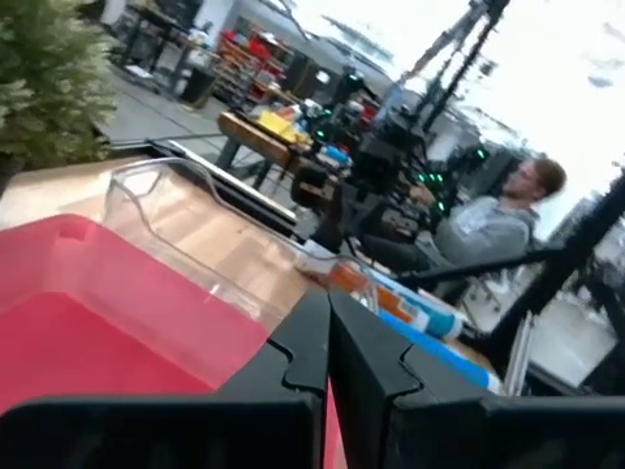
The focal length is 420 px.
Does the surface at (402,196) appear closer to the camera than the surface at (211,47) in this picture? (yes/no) Yes.
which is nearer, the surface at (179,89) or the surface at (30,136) The surface at (30,136).
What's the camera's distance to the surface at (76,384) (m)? Roughly 0.3 m.
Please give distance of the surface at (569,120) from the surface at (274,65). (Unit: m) Roughly 3.0 m.
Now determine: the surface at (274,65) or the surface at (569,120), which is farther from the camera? The surface at (274,65).
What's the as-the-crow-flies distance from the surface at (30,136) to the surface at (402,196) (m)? Roughly 0.5 m.
